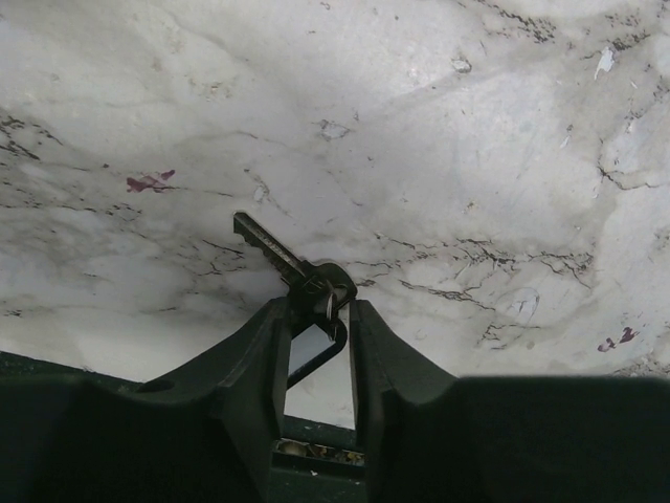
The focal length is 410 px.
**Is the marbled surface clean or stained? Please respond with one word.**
Stained

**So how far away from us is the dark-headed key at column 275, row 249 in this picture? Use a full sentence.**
The dark-headed key at column 275, row 249 appears at a camera distance of 142 mm.

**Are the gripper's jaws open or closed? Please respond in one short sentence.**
The gripper's jaws are partly open, with a narrow gap between them.

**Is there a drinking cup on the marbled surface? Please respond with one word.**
No

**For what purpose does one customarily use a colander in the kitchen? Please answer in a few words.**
Draining water from food

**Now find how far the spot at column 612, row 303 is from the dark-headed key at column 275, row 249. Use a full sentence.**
The dark-headed key at column 275, row 249 and the spot at column 612, row 303 are 157 mm apart.

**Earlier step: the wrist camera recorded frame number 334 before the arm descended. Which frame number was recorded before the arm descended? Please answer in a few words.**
Frame number 334

